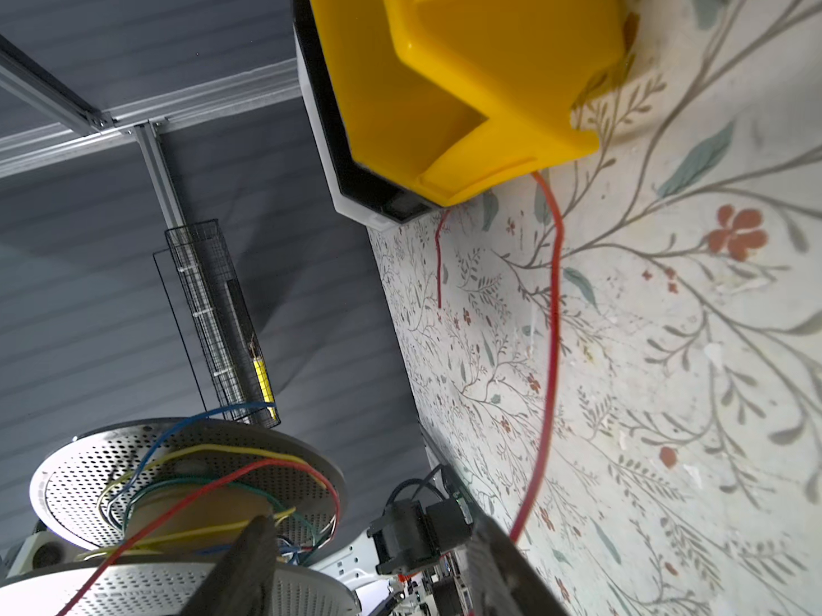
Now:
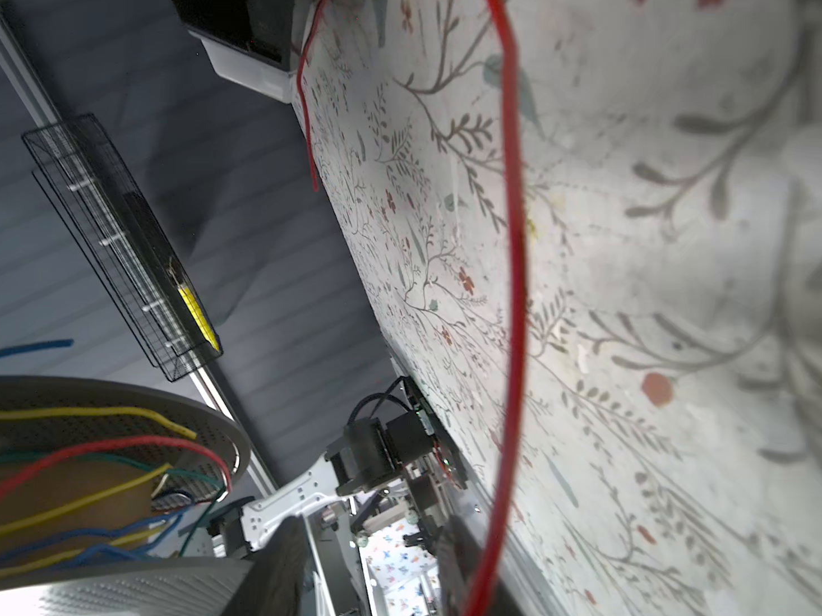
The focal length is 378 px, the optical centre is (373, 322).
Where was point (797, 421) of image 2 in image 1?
[730, 467]
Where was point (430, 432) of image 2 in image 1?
[469, 520]
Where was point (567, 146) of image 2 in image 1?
[613, 322]
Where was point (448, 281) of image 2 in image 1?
[516, 381]
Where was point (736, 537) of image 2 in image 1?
[718, 548]
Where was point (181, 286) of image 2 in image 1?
[257, 358]
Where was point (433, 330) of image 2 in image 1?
[491, 420]
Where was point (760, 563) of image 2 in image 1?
[732, 561]
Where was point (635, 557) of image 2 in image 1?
[665, 594]
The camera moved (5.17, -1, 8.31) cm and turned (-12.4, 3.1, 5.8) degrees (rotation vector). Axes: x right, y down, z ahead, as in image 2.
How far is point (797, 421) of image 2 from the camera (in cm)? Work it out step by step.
In image 1: (730, 467)
Lens distortion: small, but non-square pixels can throw off triangulation
Depth: about 6.1 cm
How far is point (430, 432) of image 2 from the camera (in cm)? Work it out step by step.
In image 1: (469, 520)
Lens distortion: small, but non-square pixels can throw off triangulation
Depth: about 53.1 cm
